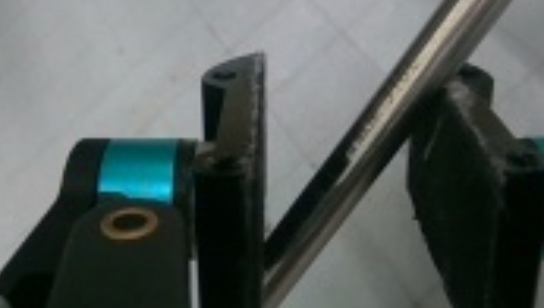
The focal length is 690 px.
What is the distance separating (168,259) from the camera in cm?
6.4

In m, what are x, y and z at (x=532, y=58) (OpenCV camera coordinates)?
(0.050, -0.018, 0.129)

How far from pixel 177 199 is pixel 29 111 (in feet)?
0.449

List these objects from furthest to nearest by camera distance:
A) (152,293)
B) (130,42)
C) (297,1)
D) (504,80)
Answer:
(130,42) > (297,1) > (504,80) > (152,293)

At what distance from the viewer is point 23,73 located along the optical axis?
0.210 meters

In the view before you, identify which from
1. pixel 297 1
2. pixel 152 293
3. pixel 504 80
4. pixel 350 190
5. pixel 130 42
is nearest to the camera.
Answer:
pixel 152 293

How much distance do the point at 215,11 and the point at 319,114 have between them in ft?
0.159

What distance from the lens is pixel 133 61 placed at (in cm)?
18.6

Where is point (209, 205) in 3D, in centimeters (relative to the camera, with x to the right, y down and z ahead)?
(-0.7, 0.5, 7.2)

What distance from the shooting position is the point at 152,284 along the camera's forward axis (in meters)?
0.061

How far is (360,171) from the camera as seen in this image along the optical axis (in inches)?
3.48

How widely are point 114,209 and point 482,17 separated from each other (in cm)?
5.0

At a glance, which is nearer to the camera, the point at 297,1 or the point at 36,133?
the point at 297,1

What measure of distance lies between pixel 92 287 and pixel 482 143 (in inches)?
1.71

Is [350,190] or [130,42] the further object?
[130,42]

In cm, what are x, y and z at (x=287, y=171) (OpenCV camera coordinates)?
(0.3, 0.3, 14.7)

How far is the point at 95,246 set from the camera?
6.6 cm

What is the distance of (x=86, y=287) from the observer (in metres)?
0.061

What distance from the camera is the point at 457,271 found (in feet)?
0.277

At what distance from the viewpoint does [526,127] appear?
12.5cm

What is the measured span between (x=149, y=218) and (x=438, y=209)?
0.039 meters

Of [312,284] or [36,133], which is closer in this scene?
[312,284]
